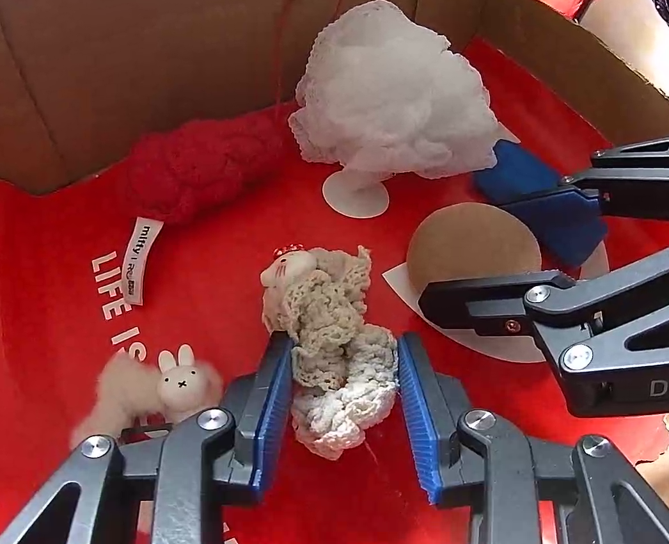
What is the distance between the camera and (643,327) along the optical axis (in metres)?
0.068

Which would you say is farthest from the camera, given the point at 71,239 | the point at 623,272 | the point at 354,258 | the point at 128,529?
the point at 71,239

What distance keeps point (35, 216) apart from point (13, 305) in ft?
0.181

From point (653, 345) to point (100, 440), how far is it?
0.410 ft

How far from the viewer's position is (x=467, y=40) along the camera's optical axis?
0.235 meters

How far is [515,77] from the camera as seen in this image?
0.737 ft

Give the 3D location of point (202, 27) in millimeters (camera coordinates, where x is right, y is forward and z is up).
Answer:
(-60, 145, 108)

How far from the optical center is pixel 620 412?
7.1 centimetres

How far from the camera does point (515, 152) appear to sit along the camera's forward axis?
190 mm

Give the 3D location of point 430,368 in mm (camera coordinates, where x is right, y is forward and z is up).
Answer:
(25, 101, -26)

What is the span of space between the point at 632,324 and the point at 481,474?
4.8 cm

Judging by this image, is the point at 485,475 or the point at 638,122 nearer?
the point at 485,475

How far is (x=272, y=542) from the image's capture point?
0.107 metres

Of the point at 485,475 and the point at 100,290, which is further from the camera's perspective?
the point at 100,290

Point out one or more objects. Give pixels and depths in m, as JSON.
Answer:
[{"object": "cardboard box", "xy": [123, 28], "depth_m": 0.124}, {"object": "small white rabbit plush", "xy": [168, 386], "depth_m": 0.114}]

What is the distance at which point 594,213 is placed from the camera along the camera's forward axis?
0.133 m

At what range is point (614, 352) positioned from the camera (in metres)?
0.069

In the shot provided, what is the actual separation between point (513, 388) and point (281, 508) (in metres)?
0.097
